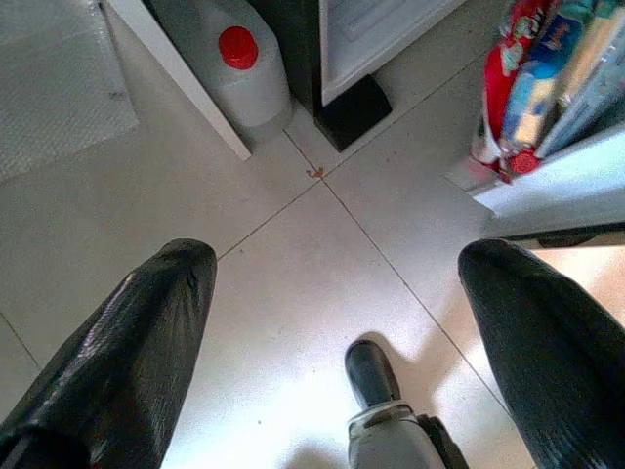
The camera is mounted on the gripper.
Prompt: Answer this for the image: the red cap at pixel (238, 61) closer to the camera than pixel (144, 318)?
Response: no

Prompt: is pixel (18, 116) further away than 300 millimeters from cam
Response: yes

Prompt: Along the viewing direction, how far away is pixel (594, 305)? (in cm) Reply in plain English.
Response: The camera sees pixel (594, 305) at a depth of 6.8 centimeters.

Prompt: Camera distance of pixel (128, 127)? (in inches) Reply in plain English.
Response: The camera is separated from pixel (128, 127) by 26.6 inches.

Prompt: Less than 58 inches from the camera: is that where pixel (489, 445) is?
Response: yes

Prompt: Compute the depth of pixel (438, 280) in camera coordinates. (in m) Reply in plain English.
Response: The range from the camera to pixel (438, 280) is 0.650 meters.

